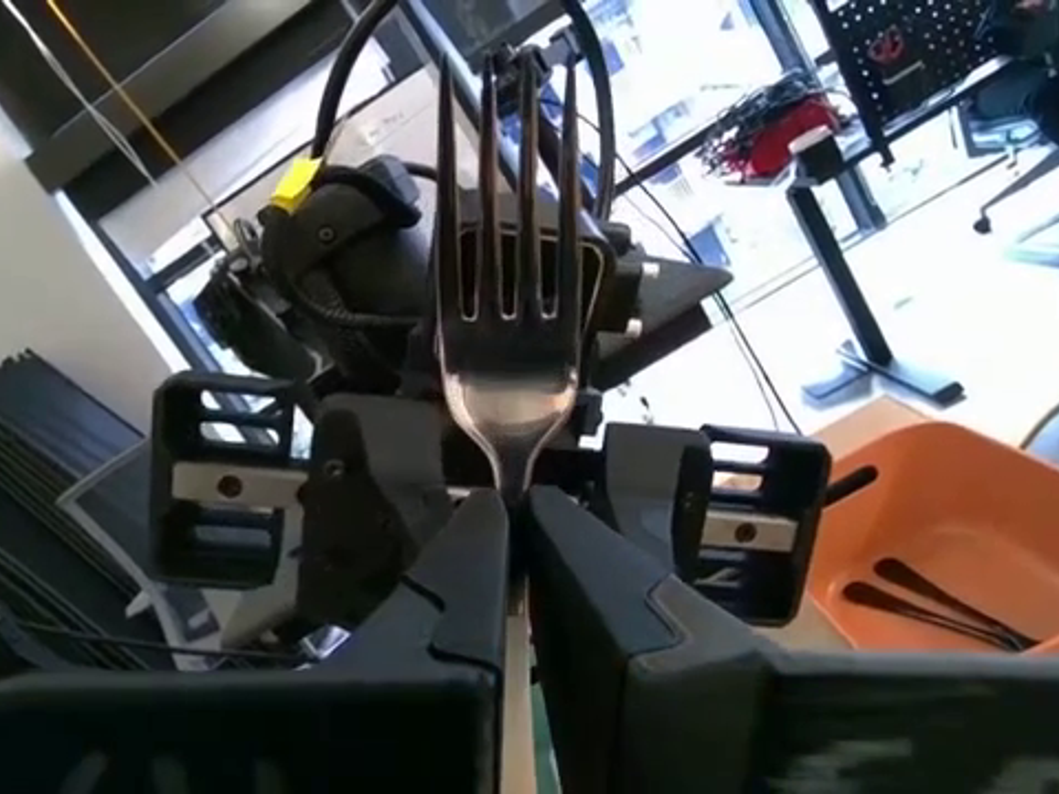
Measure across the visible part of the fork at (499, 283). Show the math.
Actual size ~ 2.3 cm
Edge pixels: (435, 283), (581, 283)
Size in pixels = 581 - 435 = 146 px
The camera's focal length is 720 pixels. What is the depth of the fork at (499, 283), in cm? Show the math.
Distance from the camera = focal length * actual size / size in pixels = 720 * 2.3 / 146 = 11.3 cm
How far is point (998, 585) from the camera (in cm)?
42.8
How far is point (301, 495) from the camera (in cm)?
18.9
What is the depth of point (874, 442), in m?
0.490
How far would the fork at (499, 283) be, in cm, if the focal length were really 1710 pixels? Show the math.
Distance from the camera = focal length * actual size / size in pixels = 1710 * 2.3 / 146 = 26.9 cm
